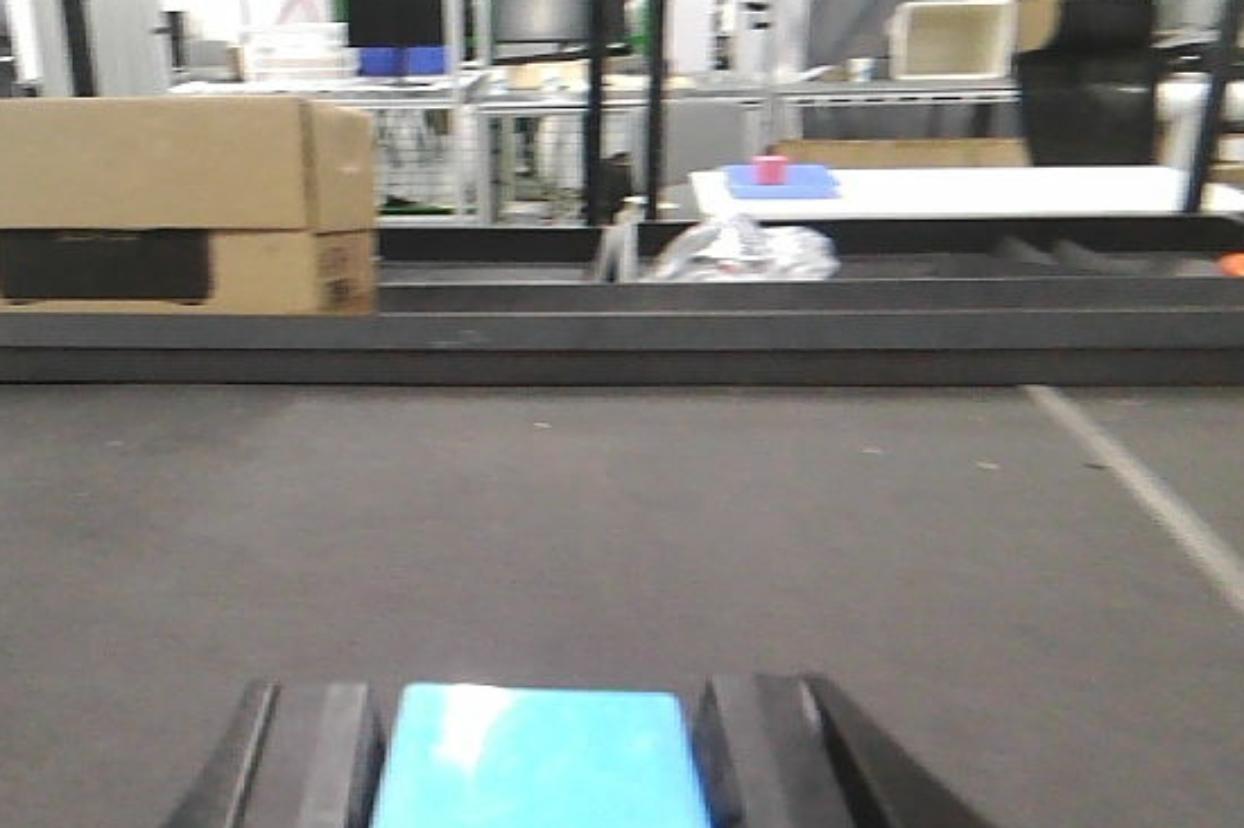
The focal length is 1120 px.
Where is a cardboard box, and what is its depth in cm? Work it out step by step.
Pixel: (89, 204)
Opposite edges: (125, 100), (125, 311)
Apparent span = 311 - 100 = 211 px
True span ≈ 21.0 cm
Distance from the camera = focal length * true span / apparent span = 1120 * 21.0 / 211 = 111.5 cm
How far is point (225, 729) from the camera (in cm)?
63.3
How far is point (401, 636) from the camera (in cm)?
71.8
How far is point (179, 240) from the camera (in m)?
1.14
